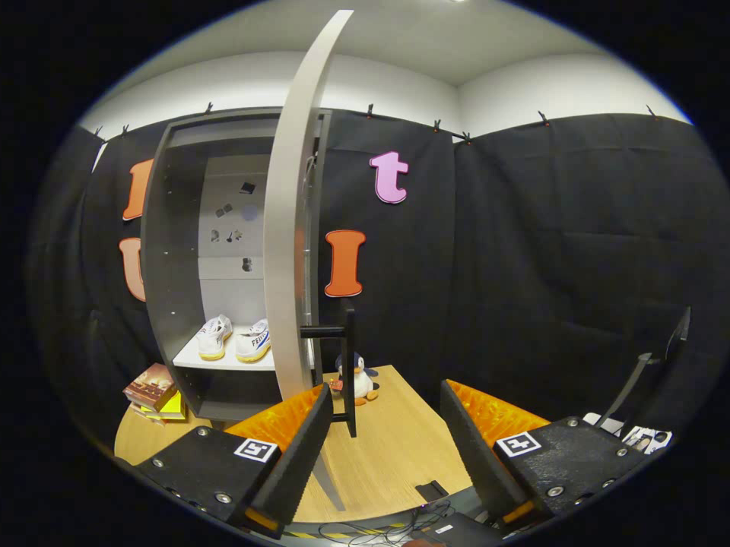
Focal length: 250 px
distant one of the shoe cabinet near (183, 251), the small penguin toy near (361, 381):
The small penguin toy
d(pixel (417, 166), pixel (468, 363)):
111.9 centimetres
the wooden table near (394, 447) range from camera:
53.2 centimetres
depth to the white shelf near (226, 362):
46.6 centimetres
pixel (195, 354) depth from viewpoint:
46.9 centimetres
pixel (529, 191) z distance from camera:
78.3 centimetres
